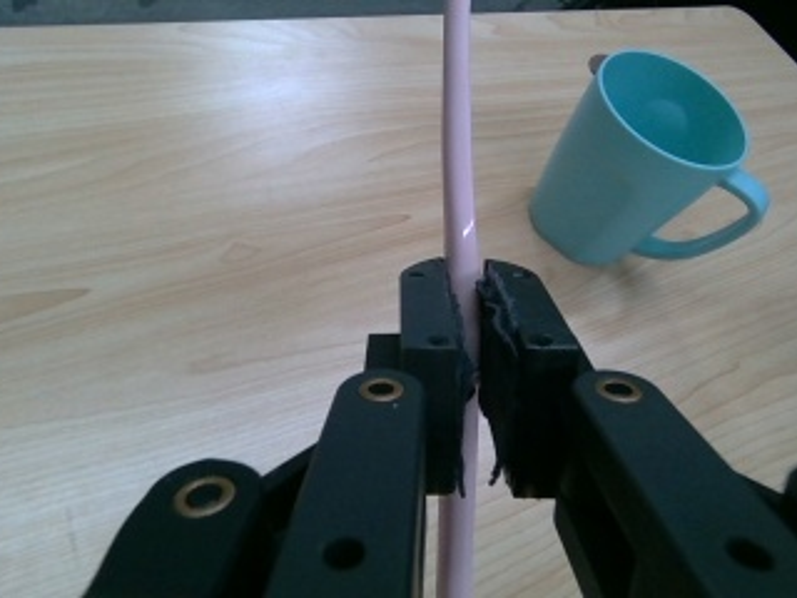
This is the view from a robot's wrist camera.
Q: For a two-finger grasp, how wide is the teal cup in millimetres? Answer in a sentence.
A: Measured across, the teal cup comes to 111 millimeters.
